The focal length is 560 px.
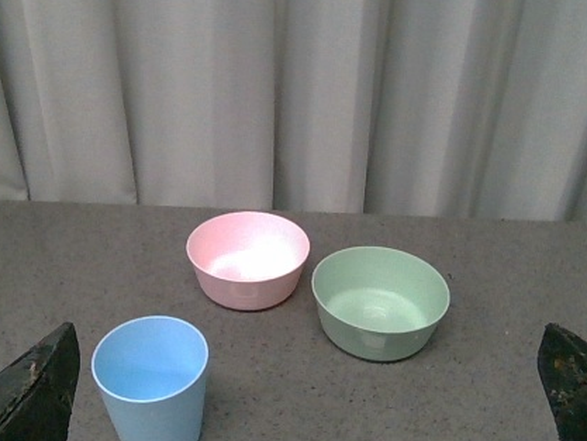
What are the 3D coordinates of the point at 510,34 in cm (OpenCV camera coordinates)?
(23.8, -20.6, 63.2)

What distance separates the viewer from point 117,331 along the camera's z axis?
37.9cm

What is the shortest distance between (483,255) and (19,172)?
22.12 inches

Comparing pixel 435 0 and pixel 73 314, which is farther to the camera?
pixel 435 0

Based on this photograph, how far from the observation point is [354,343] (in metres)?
0.469

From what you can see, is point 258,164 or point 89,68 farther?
point 258,164

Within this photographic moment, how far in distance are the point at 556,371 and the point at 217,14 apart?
1.739 ft

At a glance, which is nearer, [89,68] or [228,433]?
[228,433]

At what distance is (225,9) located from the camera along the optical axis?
556mm

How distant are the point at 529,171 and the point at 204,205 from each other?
15.64 inches

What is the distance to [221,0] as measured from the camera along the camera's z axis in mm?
551

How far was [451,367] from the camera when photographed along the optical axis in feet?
1.577

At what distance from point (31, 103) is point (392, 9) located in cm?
42.0

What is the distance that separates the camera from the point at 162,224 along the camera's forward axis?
0.650 meters

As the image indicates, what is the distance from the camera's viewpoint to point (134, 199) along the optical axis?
703mm

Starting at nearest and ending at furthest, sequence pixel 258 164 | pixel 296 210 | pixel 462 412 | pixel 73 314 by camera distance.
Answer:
pixel 462 412 → pixel 73 314 → pixel 258 164 → pixel 296 210

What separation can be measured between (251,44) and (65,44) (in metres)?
0.195

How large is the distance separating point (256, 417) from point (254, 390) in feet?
0.087

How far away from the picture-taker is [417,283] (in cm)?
52.8

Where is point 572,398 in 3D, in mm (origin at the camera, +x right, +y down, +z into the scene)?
(45, 29, 94)

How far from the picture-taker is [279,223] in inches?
22.95

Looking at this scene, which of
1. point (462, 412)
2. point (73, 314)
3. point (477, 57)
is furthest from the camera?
point (477, 57)

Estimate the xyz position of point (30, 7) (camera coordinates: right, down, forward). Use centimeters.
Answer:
(-26.4, -21.3, 53.7)
